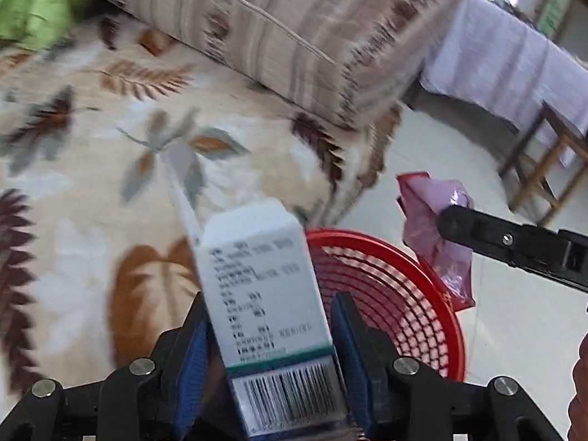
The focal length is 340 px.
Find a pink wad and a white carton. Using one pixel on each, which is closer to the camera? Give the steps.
Pink wad: at (425, 197), depth ≈ 17.3 cm
White carton: at (252, 254), depth ≈ 10.2 cm
Comparison: 10.2 < 17.3
Closer to the camera: white carton
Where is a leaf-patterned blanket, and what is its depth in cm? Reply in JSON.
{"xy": [52, 262], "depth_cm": 22.8}
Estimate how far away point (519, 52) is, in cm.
125.9
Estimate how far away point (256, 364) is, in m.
0.095
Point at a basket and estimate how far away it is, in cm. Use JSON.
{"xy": [400, 297], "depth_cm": 33.2}
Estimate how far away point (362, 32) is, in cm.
36.0
